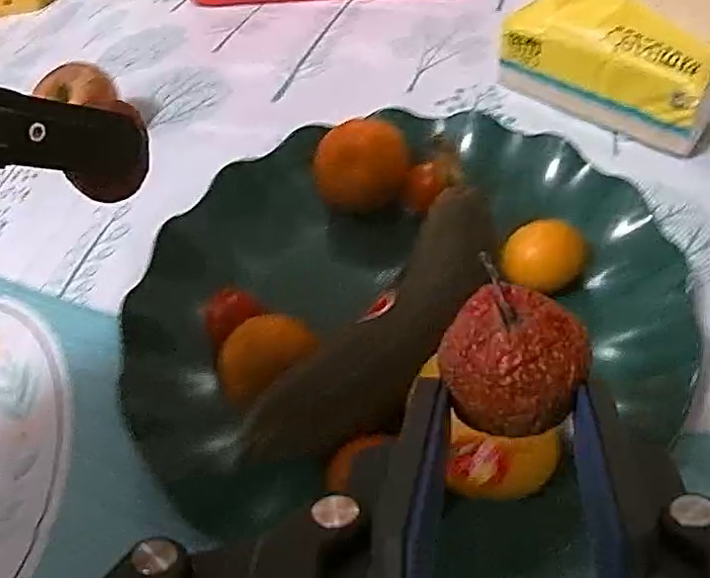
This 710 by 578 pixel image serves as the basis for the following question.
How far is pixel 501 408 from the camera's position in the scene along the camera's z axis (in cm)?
10.9

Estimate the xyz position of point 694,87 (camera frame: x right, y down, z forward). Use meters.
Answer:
(0.174, -0.106, 0.267)

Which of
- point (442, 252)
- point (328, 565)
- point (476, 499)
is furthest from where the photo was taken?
point (442, 252)

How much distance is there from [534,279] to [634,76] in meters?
0.145

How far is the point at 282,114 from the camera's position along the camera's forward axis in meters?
0.378

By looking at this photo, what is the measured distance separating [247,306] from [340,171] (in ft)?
0.256

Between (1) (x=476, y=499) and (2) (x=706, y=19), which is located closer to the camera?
(1) (x=476, y=499)

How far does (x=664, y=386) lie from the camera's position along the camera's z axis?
0.642ft

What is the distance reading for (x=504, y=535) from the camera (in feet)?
0.585

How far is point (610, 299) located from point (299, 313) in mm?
134

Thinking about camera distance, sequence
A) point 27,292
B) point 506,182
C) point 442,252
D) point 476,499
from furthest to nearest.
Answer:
point 27,292 → point 506,182 → point 442,252 → point 476,499

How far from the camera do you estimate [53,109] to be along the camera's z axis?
5.75 inches

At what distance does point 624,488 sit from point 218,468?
0.168 m

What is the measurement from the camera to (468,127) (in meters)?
0.300

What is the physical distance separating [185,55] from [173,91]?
54mm

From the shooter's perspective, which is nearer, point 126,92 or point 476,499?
point 476,499

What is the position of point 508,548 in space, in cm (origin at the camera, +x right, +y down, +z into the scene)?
(4.4, 8.3, 17.4)

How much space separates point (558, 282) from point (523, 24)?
0.593ft

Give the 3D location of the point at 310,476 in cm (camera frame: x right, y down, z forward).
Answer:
(-1.8, 6.7, 21.1)

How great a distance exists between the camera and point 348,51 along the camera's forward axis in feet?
1.373

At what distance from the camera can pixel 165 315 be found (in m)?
0.261

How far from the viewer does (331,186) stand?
0.284 metres

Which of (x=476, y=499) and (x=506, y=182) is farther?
(x=506, y=182)
